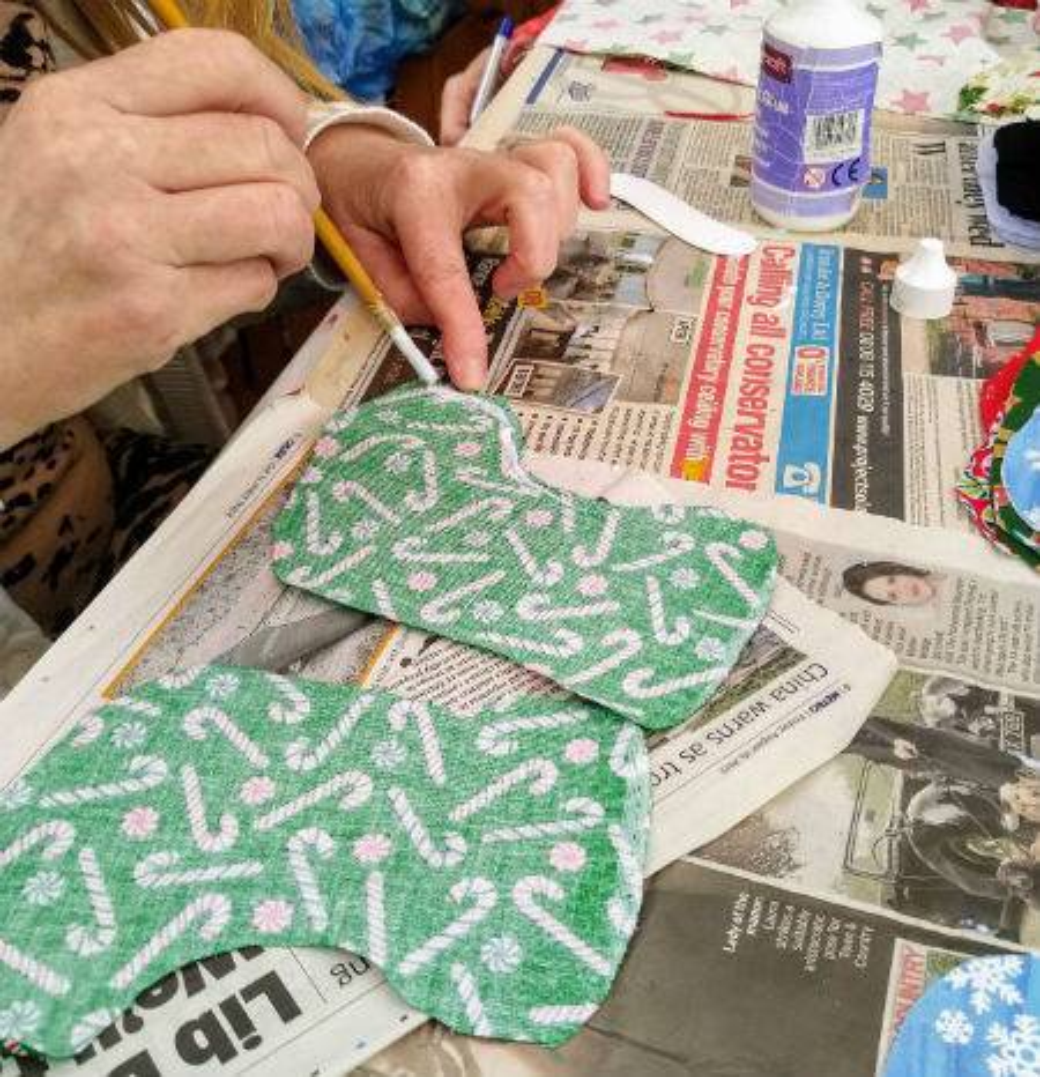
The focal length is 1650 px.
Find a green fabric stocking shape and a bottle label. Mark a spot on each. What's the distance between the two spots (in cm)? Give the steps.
Green fabric stocking shape: at (523, 555), depth ≈ 60.5 cm
Bottle label: at (814, 128), depth ≈ 71.2 cm
Offset across the image ≈ 22.3 cm
Depth offset = 71.2 - 60.5 = 10.7 cm
Straight-line distance = √(offset across the image² + depth offset²) = √(22.3² + 10.7²) = 24.7 cm
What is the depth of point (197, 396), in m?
0.879
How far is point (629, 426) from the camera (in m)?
0.667
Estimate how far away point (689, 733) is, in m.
0.563
